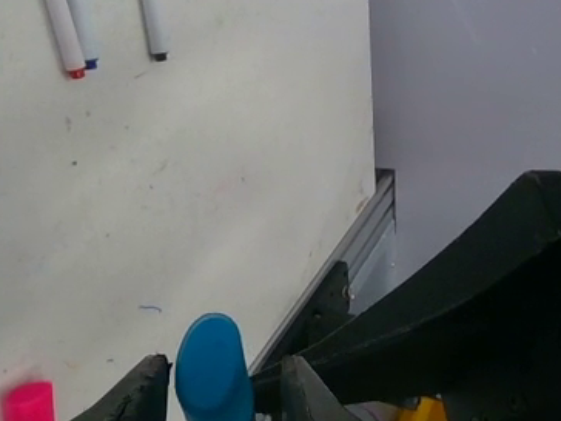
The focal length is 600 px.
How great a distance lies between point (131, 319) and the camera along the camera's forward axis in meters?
0.36

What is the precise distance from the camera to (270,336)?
54.9cm

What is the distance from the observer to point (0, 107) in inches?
10.49

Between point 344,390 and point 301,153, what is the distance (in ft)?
1.29

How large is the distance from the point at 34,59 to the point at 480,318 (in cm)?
22.9

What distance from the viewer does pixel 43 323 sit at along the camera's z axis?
0.30m

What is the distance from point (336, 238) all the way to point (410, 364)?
50.1 centimetres

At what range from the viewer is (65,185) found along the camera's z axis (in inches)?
12.02

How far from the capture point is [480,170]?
76.9cm

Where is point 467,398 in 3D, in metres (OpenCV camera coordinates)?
(0.057, 0.058, 0.182)

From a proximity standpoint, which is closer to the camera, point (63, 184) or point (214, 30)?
point (63, 184)

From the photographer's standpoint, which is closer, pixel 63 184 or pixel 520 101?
pixel 63 184

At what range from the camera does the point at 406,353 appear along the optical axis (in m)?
0.17

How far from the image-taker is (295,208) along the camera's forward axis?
566mm

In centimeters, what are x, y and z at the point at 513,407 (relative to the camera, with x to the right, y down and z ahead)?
(6.4, 5.4, 16.2)

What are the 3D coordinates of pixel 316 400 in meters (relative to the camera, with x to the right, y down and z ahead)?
(0.006, 0.034, 0.105)

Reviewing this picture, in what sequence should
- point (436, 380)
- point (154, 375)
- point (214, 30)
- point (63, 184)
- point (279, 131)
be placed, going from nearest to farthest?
point (154, 375), point (436, 380), point (63, 184), point (214, 30), point (279, 131)

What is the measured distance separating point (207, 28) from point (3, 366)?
0.25 meters

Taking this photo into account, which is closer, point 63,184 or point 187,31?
point 63,184

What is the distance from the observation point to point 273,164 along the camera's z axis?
0.52 metres

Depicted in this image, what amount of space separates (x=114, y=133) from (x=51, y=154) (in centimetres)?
4.7

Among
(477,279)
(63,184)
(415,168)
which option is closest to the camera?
(477,279)

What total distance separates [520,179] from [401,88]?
635mm
